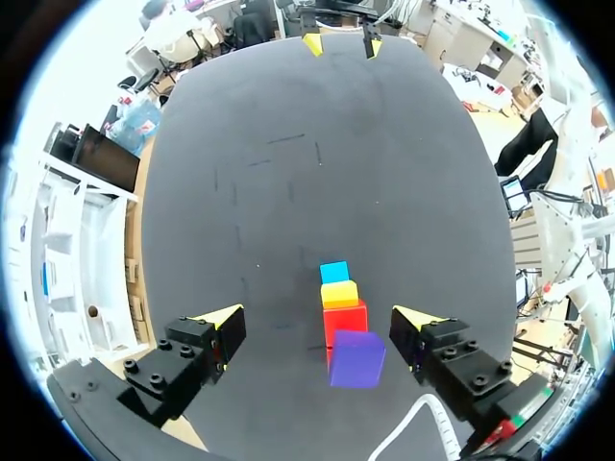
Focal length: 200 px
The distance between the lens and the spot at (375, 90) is 11.6 inches.
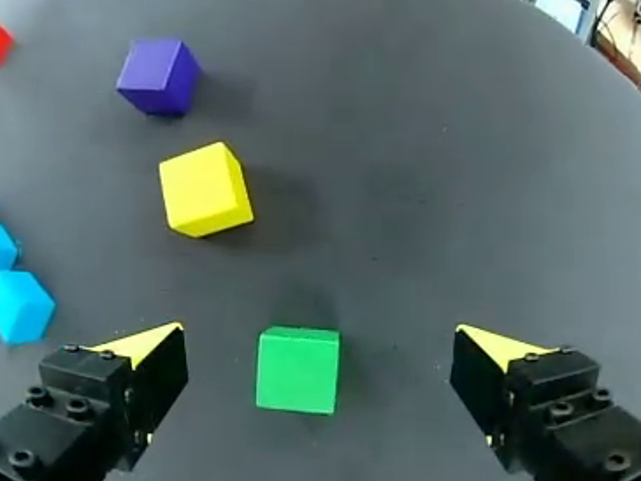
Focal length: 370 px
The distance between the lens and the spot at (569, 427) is 2.0 inches.
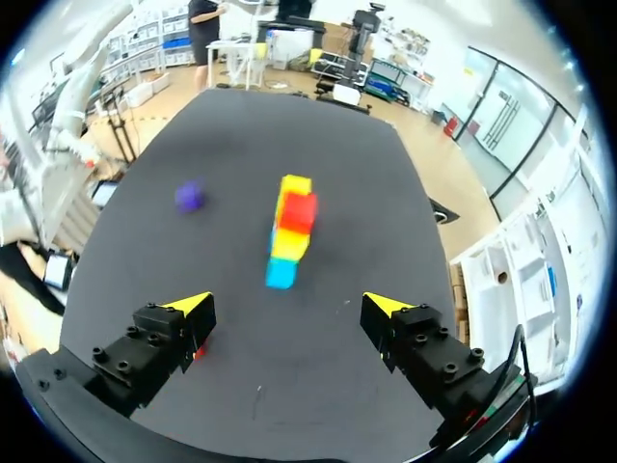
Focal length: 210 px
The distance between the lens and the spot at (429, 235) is 13.6 inches.
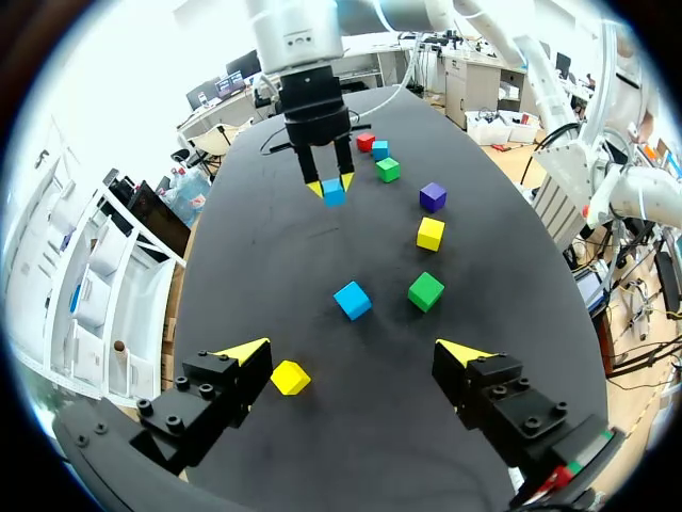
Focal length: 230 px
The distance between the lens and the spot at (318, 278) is 12.3 inches.
